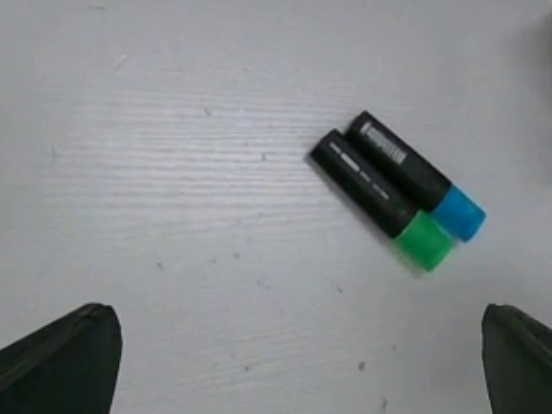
1. left or right: which way must the green cap at pixel (422, 241) shift to be centred horizontally in the frame? Return JSON.
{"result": "left"}
2. camera frame: the location of the green cap at pixel (422, 241) relative to the blue-capped marker at pixel (431, 190), as left/right, up/down, forward/back distances? Measure in centimetres. Count right and down and forward as positive. Return JSON.
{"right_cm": -0.7, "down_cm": 3.2, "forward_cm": -0.8}
3. is the green cap at pixel (422, 241) less than 4.7 cm across
Return JSON.
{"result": true}
